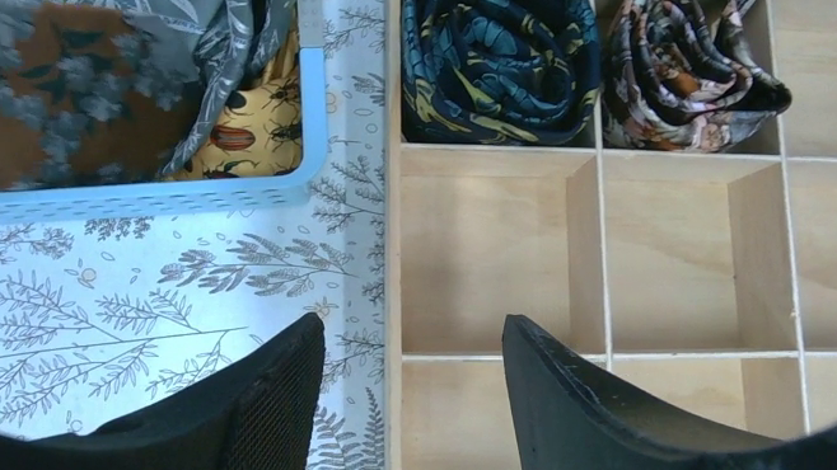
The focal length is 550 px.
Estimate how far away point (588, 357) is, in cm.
28.5
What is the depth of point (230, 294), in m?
0.317
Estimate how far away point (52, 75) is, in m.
0.219
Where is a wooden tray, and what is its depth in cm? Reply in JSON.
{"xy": [739, 273], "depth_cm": 34.1}
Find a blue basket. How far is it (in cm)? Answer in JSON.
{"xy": [200, 196], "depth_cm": 25.8}
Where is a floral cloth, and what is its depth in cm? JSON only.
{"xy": [691, 95], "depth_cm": 28.9}
